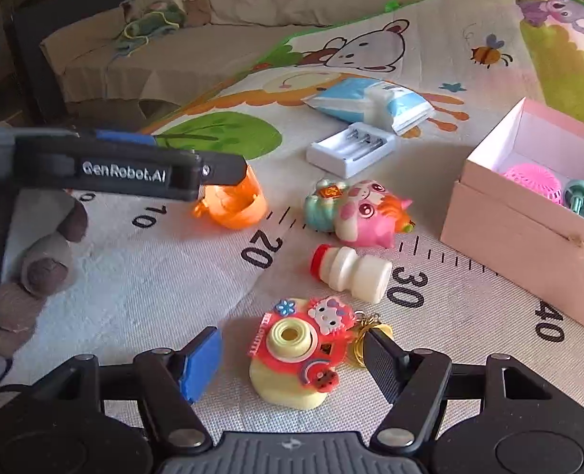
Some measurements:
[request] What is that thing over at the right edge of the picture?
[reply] It's an open pinkish box with a few colorful things inside.
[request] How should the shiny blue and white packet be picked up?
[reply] Pinch it gently so the soft packet doesn't tear or burst.
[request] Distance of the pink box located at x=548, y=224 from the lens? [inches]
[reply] Looks like 6.5 inches.
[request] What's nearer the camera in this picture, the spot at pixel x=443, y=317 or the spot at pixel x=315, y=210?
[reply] The spot at pixel x=443, y=317 is closest.
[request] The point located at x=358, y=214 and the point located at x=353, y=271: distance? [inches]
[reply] Just about 1.4 inches.
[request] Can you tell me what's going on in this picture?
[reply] A robot gripper is reaching over a patterned mat with printed numbers, where small colorful toys, a packet and an open box are laid out.
